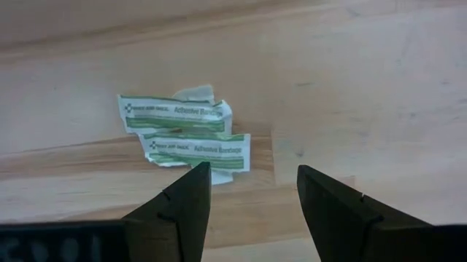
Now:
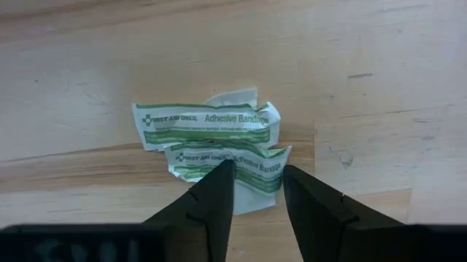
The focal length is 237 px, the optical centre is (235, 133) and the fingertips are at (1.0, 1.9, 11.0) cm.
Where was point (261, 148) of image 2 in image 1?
[218, 135]
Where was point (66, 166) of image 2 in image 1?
[71, 154]
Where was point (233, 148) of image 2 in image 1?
[195, 138]
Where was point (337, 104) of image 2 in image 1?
[285, 105]
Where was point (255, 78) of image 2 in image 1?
[214, 81]
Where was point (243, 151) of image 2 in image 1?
[203, 140]
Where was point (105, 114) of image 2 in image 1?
[99, 108]
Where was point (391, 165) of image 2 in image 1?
[336, 156]
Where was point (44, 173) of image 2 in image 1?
[54, 161]
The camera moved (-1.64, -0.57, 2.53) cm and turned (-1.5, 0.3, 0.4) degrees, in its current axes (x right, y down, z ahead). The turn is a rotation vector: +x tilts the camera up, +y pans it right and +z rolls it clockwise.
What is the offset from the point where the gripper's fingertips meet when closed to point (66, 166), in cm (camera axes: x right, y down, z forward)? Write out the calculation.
In image 1: (71, 154)
Lens distortion: small
With the camera's turn undone = (71, 154) rotated by (1.5, -0.3, -0.4) degrees = (70, 149)
Parallax in y = 149 − 166 = -17 px
Pixels from centre = 149 − 133 = 16 px
Depth = (focal length × move down − pixels from centre × move ahead) / parallax = (237 × (-0.57) − 16 × 2.53) / (-17) = (-135.09 − 40.48) / (-17) = -175.57 / (-17) = 10.3 cm
Right of the camera = (x − centre x) × depth / focal length = (66 − 235) × 10.3 / 237 = -7.3 cm
Down from the camera = (y − centre y) × depth / focal length = (166 − 133) × 10.3 / 237 = 1.4 cm
From the fingertips = (right, down, depth) − fingertips = (-7.3, 1.4, 10.3) − (1.0, 1.9, 11.0) = (-8.3, -0.5, -0.7) cm
Between the fingers? no
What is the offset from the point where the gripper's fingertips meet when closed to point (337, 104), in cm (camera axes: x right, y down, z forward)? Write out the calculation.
In image 1: (285, 105)
Lens distortion: small
With the camera's turn undone = (285, 105) rotated by (1.5, -0.3, -0.4) degrees = (284, 98)
Parallax in x = 284 − 337 = -53 px
Pixels from centre = 284 − 235 = 49 px
Depth = (focal length × move right − pixels from centre × move ahead) / parallax = (237 × (-1.64) − 49 × 2.53) / (-53) = (-388.68 − 123.97) / (-53) = -512.65 / (-53) = 9.7 cm
Right of the camera = (x − centre x) × depth / focal length = (337 − 235) × 9.7 / 237 = 4.2 cm
Down from the camera = (y − centre y) × depth / focal length = (104 − 133) × 9.7 / 237 = -1.2 cm
From the fingertips = (right, down, depth) − fingertips = (4.2, -1.2, 9.7) − (1.0, 1.9, 11.0) = (3.2, -3.1, -1.3) cm
Between the fingers? no
